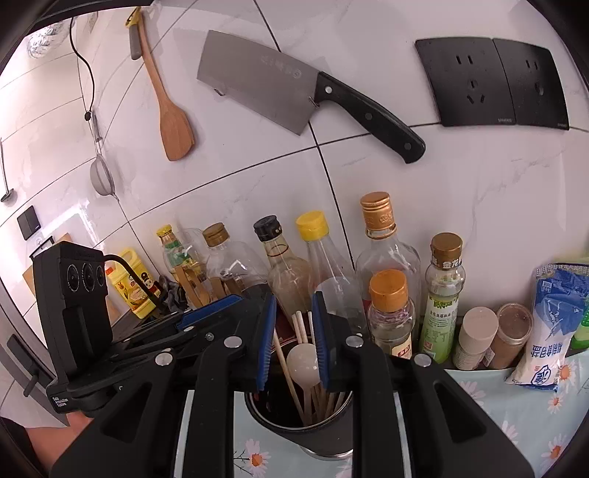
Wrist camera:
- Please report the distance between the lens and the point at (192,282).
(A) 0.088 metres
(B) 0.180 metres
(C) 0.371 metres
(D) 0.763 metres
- C
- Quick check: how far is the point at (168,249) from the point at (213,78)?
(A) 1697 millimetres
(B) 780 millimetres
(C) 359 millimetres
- C
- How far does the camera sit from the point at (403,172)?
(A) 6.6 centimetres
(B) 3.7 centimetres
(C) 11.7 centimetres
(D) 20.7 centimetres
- D
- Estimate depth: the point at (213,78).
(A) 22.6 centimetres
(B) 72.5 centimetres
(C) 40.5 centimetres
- A
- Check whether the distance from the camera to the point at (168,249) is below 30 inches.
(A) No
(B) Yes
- B
